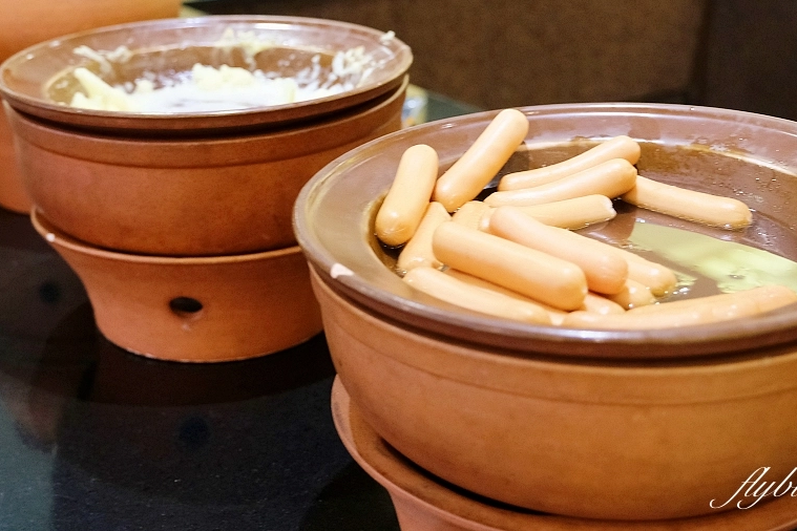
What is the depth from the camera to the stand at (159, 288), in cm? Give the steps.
Edges: (34, 228), (308, 269)
Physical size parallel to the image plane ≈ 26.3 cm
Size in the image = √((308 - 34)² + (269 - 228)²) = 277 px
Focal length ≈ 1020 px
Distance = focal length × physical size / size in the image = 1020 × 26.3 / 277 = 96.8 cm
